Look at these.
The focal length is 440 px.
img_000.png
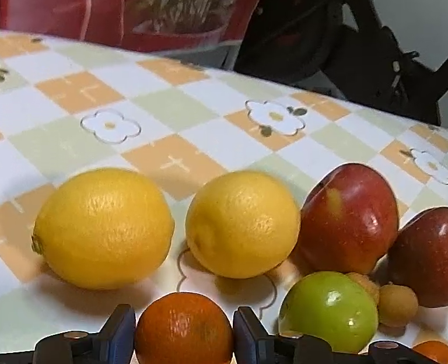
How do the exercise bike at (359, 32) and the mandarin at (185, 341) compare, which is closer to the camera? the mandarin
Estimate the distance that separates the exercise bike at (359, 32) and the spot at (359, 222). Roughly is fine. 112 cm
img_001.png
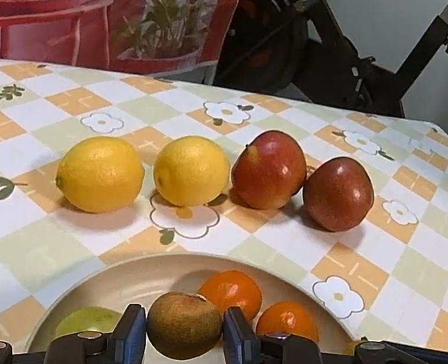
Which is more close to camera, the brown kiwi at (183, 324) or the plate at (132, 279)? the brown kiwi
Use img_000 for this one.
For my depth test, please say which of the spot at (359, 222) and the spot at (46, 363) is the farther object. the spot at (359, 222)
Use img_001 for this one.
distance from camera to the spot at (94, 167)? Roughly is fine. 29 cm
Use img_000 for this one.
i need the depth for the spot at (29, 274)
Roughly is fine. 20 cm
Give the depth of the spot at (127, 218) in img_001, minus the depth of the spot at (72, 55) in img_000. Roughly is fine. -5 cm
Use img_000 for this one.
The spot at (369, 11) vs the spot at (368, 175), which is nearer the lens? the spot at (368, 175)
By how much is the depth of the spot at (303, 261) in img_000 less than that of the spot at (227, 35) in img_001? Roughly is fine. 124 cm
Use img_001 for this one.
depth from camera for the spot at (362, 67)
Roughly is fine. 111 cm
